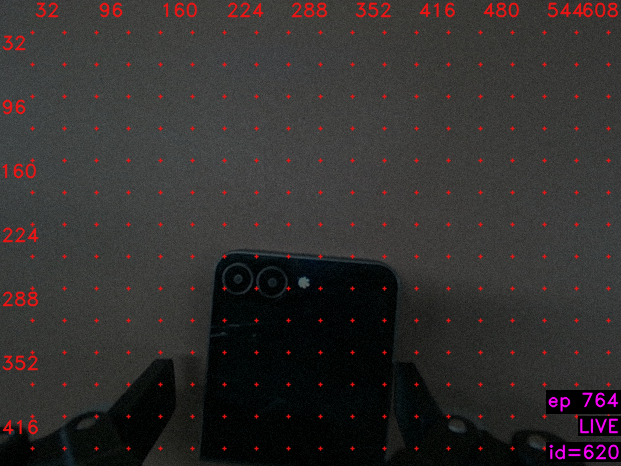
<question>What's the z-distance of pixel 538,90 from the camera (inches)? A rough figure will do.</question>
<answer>6 inches</answer>
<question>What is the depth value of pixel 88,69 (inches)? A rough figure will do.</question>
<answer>6 inches</answer>
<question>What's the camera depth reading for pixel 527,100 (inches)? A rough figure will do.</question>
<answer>6 inches</answer>
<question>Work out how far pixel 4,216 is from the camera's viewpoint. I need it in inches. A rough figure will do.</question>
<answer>6 inches</answer>
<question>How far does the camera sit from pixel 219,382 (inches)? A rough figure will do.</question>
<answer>6 inches</answer>
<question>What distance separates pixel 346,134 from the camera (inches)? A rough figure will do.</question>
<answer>6 inches</answer>
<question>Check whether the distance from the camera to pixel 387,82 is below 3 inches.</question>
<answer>Nope</answer>
